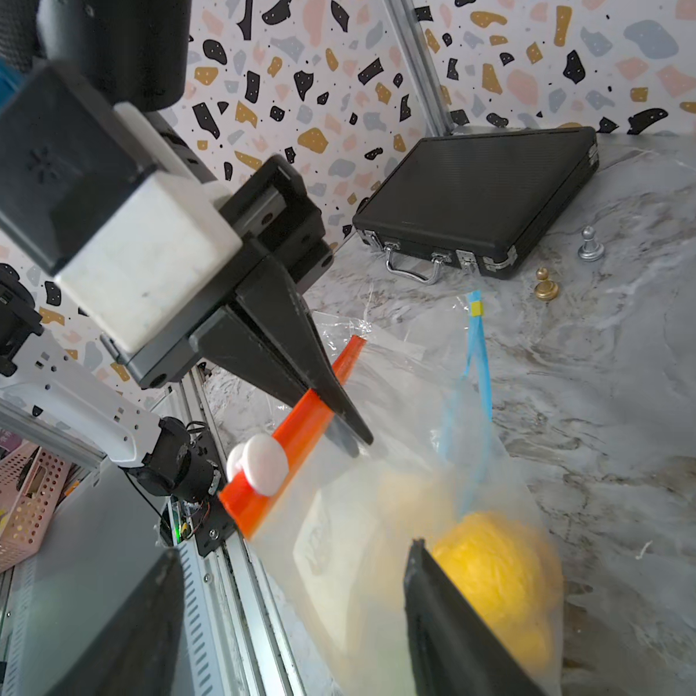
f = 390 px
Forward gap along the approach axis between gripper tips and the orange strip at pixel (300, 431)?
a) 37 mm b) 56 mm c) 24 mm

b)

